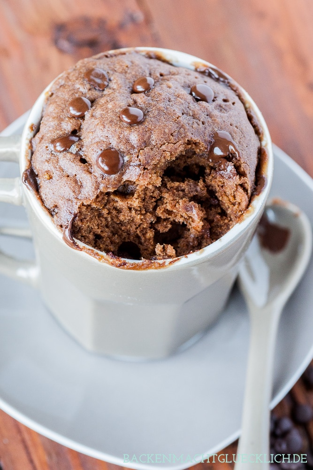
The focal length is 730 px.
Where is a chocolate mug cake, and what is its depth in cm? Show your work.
Position in the image: (144, 156)
Edges: (31, 143), (256, 167)
Span in the image = √((256 − 31)² + (167 − 143)²) = 226 px
Actual span ≈ 7.2 cm
Depth = focal length × actual span ÷ span in the image = 730 × 7.2 ÷ 226 = 23.3 cm
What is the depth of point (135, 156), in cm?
22.6
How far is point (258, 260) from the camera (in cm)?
31.4
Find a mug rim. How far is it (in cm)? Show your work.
Position in the image: (166, 262)
Edges: (19, 159), (269, 189)
Span in the image = √((269 − 19)² + (189 − 159)²) = 252 px
Actual span ≈ 8.0 cm
Depth = focal length × actual span ÷ span in the image = 730 × 8.0 ÷ 252 = 23.2 cm
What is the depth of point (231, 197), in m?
0.235
